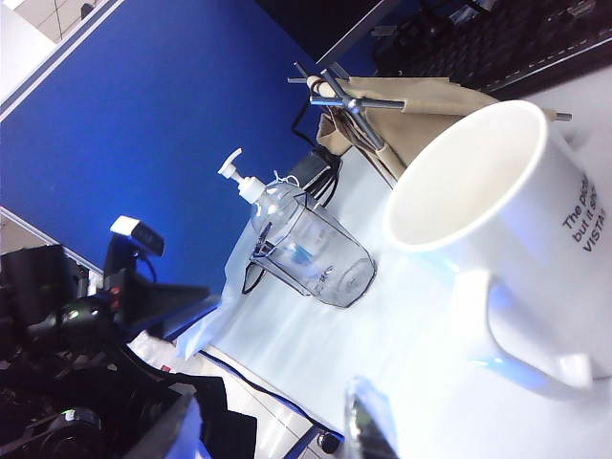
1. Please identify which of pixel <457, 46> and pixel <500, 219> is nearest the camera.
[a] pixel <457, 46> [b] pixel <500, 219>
[b] pixel <500, 219>
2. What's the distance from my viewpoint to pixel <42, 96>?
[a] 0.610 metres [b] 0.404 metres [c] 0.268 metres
[a] 0.610 metres
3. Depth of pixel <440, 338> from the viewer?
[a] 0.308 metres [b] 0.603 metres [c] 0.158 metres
[a] 0.308 metres
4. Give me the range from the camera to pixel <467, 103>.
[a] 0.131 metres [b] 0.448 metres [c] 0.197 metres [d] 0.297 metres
[d] 0.297 metres
